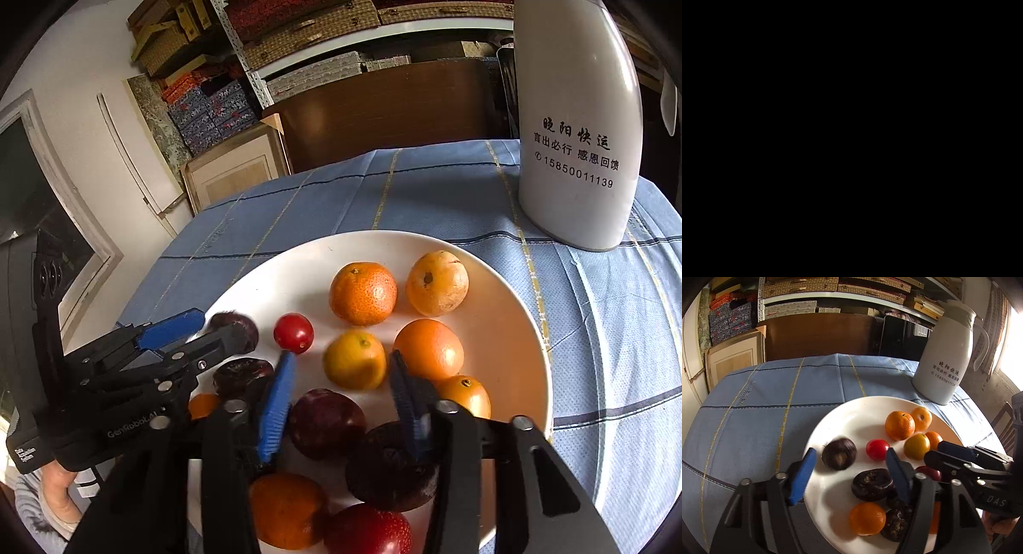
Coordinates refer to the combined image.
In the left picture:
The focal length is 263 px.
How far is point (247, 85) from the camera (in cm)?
84.8
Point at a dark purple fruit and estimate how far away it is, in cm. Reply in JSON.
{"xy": [327, 423], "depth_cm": 11.0}
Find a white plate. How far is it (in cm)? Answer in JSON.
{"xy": [511, 298], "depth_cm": 13.3}
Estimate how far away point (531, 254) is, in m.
0.185
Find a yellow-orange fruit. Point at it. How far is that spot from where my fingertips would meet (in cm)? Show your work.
Where the fingertips would meet: at (344, 363), depth ≈ 12.9 cm
Yellow-orange fruit: at (354, 360), depth ≈ 13.5 cm
Forward = object depth − fingertip depth = 13.5 − 12.9 = 0.6 cm
Right of the fingertips ≈ 0.5 cm
Down from the fingertips ≈ 0.0 cm
Distance = √(forward² + right² + down²) = √(0.6² + 0.5² + 0.0²) = 0.8 cm
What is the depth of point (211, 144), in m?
1.105
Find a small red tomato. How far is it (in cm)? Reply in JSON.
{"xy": [294, 333], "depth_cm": 17.4}
